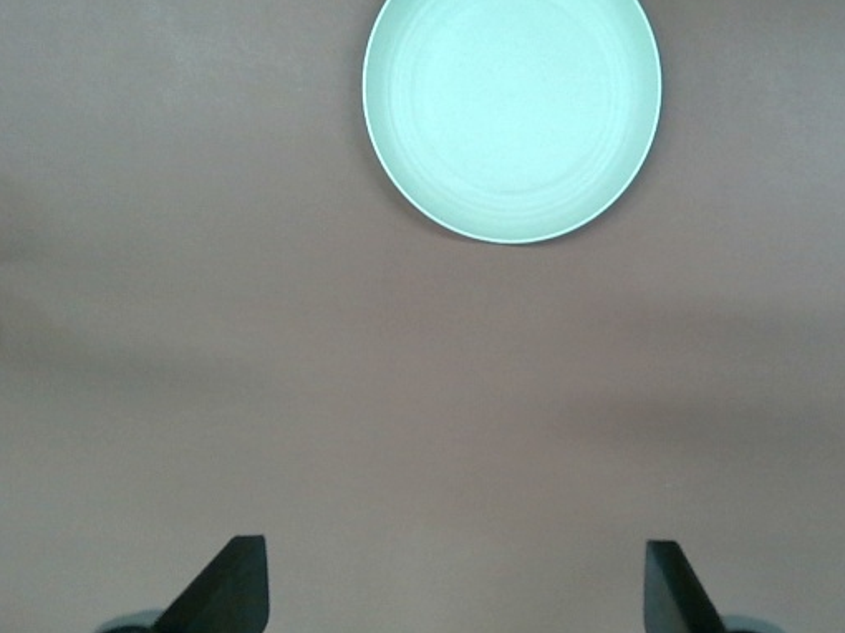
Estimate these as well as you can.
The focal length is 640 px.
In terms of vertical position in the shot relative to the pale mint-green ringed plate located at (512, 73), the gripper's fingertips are further down.
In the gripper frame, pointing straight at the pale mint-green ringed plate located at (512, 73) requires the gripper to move up.
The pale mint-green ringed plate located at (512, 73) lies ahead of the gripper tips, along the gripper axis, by 35.7 cm.
